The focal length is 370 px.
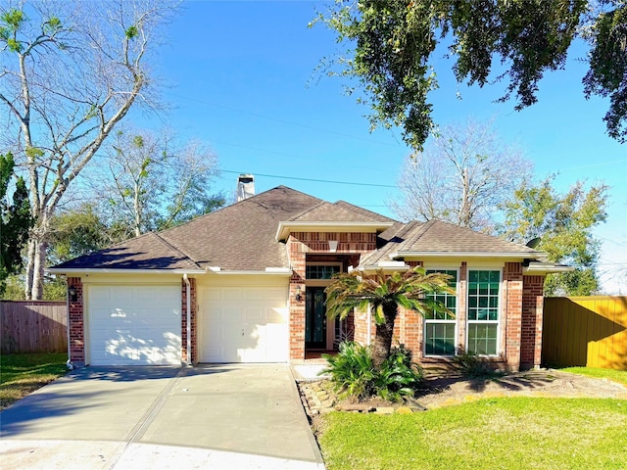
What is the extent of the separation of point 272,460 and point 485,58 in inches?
267

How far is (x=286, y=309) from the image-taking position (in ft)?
34.0

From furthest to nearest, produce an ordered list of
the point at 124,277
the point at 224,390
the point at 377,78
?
the point at 124,277 > the point at 224,390 > the point at 377,78

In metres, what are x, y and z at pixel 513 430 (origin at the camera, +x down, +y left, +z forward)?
(2.79, -2.86, 5.28)

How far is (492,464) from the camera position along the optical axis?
14.3 feet

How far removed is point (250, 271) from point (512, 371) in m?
6.86

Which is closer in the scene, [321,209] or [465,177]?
[321,209]

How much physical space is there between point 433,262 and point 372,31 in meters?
5.26

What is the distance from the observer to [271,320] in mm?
10352

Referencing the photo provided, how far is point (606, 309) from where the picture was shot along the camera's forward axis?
32.6ft

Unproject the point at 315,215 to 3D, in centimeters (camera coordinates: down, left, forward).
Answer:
(-51, -7, 987)

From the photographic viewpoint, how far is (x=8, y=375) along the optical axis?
342 inches

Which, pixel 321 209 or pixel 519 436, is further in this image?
pixel 321 209

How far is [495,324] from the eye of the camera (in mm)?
8844

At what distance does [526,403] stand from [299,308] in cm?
546

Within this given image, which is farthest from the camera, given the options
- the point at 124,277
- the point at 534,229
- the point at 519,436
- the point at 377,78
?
the point at 534,229

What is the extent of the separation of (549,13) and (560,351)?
8946 millimetres

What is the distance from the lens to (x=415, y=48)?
5.70 metres

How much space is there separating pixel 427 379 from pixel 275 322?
4.32 m

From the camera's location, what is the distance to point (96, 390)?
7422 mm

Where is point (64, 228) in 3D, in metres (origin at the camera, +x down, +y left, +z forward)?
(-0.35, 13.86, 20.55)

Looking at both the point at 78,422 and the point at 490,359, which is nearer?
the point at 78,422

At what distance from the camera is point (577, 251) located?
60.4ft
